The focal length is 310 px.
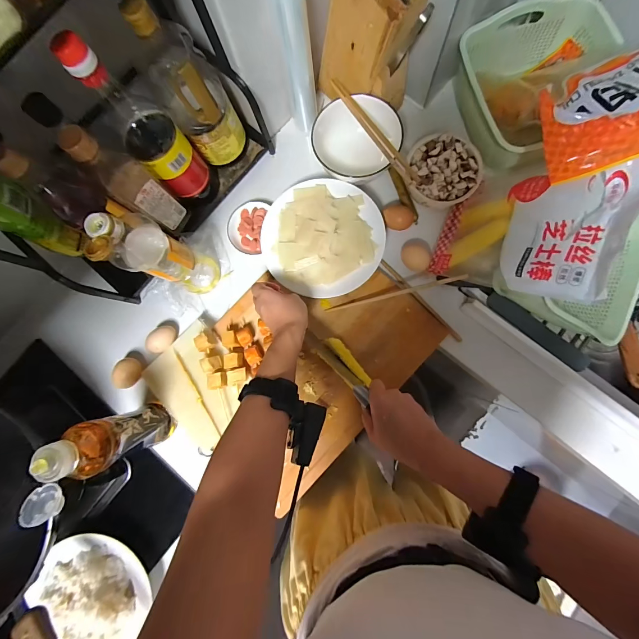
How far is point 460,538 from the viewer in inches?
13.80

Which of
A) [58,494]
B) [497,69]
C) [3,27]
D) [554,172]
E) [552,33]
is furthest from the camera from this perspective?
[497,69]

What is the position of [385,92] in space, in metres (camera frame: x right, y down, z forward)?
(0.113, -0.389, 0.522)

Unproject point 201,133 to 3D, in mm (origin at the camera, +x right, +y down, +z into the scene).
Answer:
(-191, -300, 498)

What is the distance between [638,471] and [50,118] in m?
0.979

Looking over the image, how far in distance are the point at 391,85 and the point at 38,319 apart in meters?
0.817

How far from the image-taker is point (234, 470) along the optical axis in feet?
0.924

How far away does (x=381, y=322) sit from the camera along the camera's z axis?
53.6 cm

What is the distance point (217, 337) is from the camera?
544 millimetres

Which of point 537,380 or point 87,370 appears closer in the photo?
point 537,380

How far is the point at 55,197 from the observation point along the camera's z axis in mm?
399

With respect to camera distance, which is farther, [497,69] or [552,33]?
[497,69]

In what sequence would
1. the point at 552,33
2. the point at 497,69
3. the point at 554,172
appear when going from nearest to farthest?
the point at 554,172 → the point at 552,33 → the point at 497,69

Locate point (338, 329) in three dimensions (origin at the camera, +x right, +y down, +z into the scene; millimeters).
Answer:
(32, 16, 543)

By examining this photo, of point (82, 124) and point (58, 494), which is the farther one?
point (82, 124)

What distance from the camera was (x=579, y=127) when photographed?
36.4cm

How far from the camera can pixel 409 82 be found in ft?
1.825

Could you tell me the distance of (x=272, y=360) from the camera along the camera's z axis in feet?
1.237

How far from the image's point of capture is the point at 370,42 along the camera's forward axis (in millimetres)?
430

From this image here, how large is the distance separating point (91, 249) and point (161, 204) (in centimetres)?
18.2

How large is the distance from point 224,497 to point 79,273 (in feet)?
1.828

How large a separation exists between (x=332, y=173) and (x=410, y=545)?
20.97 inches

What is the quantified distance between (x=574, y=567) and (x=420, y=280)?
0.399 meters
